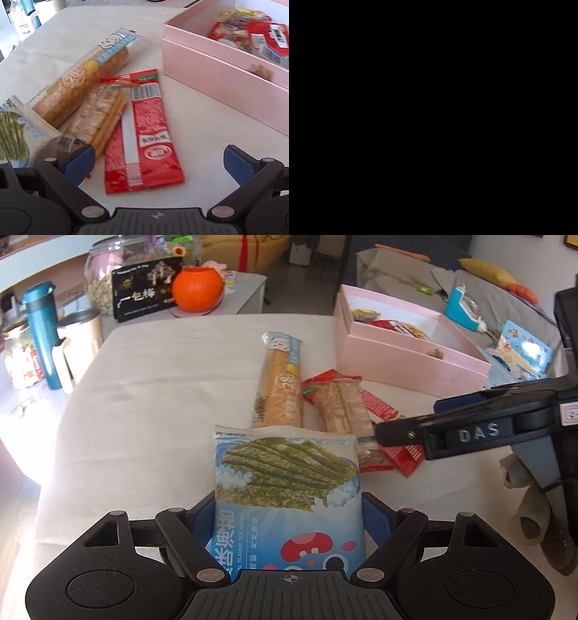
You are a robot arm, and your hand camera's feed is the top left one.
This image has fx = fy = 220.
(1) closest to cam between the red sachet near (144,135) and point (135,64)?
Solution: That would be the red sachet near (144,135).
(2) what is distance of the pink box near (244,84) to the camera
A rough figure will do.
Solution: It's roughly 18 cm from the lens.
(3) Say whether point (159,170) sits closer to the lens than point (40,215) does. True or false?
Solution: False
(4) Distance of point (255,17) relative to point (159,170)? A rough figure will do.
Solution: About 24 cm, straight-line.
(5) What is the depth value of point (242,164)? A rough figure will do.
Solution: The camera is 10 cm from point (242,164).
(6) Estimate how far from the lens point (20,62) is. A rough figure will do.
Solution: It's about 32 cm away.
